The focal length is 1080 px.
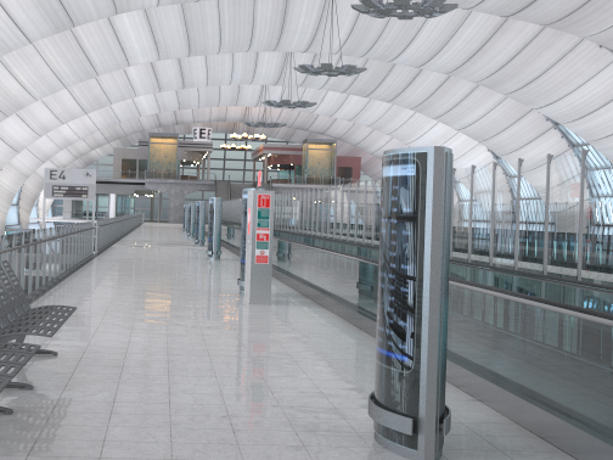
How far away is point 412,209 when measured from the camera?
6613 millimetres

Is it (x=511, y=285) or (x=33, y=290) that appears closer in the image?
(x=511, y=285)

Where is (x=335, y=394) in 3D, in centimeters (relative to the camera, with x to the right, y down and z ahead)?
(23, 133, 882)

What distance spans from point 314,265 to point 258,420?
11.5 m

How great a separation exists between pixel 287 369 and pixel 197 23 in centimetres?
5433

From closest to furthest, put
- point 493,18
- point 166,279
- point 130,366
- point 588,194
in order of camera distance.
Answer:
1. point 130,366
2. point 588,194
3. point 166,279
4. point 493,18

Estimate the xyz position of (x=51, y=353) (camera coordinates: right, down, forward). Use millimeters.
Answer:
(-2471, 1200, 10336)

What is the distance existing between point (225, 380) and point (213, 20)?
5490 cm

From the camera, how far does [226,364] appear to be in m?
10.3

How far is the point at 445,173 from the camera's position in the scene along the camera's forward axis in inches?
257

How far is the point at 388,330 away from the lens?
22.5 ft

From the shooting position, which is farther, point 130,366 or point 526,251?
point 526,251

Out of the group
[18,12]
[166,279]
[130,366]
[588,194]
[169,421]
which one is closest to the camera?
[169,421]

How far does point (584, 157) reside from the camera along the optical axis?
11103mm

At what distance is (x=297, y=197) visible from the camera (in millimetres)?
33953

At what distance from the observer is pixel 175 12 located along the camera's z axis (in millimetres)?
61051

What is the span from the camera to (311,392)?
8879 mm

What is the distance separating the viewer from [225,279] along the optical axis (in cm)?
2327

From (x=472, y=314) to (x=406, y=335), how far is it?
9.77 feet

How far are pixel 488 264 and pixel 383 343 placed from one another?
7.50 m

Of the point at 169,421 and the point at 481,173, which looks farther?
the point at 481,173

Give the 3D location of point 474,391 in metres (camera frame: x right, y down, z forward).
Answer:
(1.37, 1.31, 9.00)

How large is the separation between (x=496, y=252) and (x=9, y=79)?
52.7 metres
